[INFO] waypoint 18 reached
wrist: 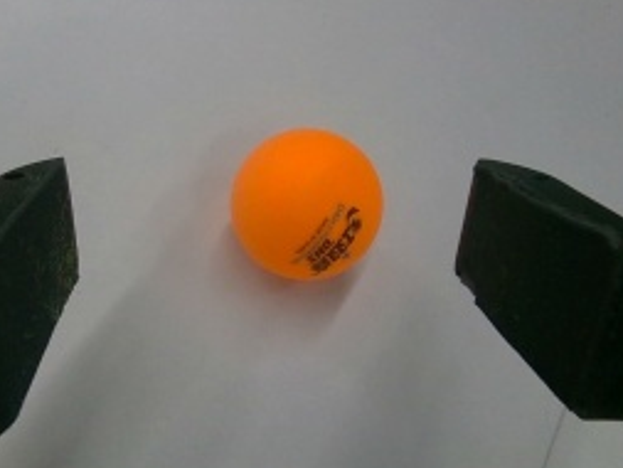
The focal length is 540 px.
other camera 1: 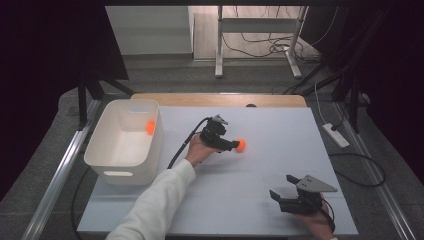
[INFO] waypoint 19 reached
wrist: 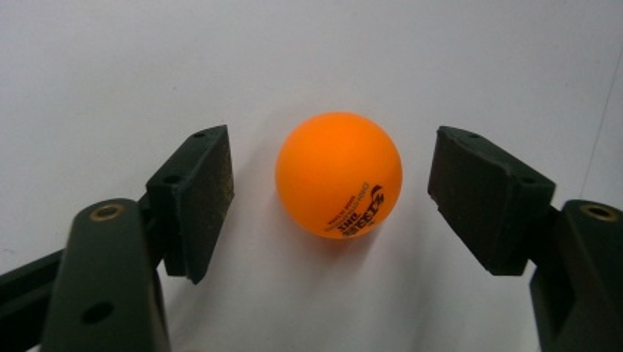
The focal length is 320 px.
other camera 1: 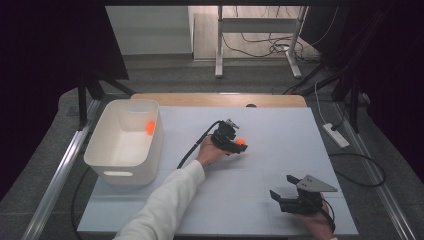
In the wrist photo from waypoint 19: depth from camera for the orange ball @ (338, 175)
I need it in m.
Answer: ~0.084 m
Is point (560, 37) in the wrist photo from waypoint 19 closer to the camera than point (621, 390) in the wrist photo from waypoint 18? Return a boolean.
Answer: false
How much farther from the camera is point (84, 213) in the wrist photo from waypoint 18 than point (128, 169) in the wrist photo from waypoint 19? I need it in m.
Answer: 0.033 m
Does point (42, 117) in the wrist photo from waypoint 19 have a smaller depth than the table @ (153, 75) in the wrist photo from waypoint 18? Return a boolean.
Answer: true
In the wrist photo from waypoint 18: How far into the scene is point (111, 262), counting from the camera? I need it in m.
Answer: ~0.140 m
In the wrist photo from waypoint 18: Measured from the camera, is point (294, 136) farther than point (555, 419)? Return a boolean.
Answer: false
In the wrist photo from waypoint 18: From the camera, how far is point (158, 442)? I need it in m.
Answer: ~0.124 m
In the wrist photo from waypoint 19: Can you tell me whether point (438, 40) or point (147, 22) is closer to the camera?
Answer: point (147, 22)
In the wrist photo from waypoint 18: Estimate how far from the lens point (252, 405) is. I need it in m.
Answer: ~0.135 m
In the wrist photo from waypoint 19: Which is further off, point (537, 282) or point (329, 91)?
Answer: point (329, 91)
